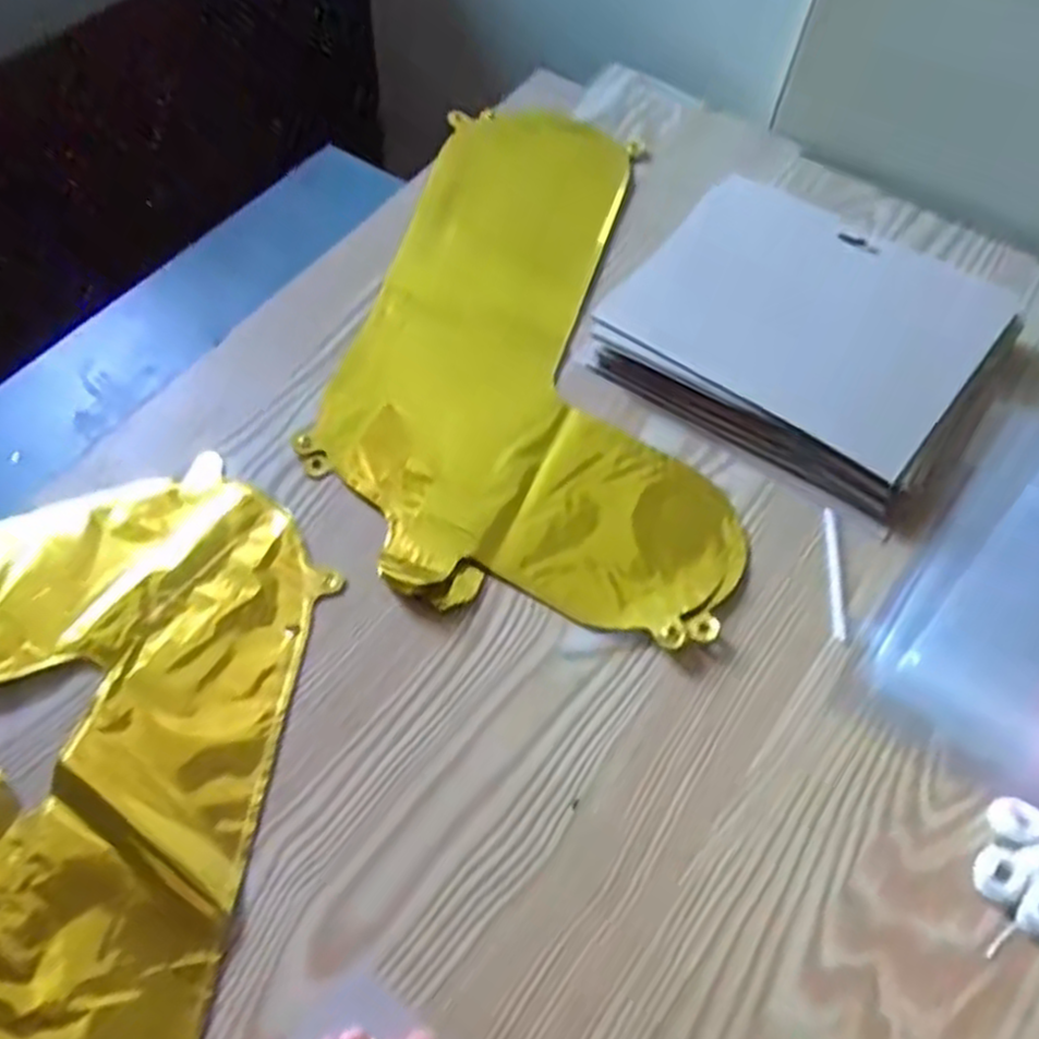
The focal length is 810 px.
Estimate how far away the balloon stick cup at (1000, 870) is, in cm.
35.2
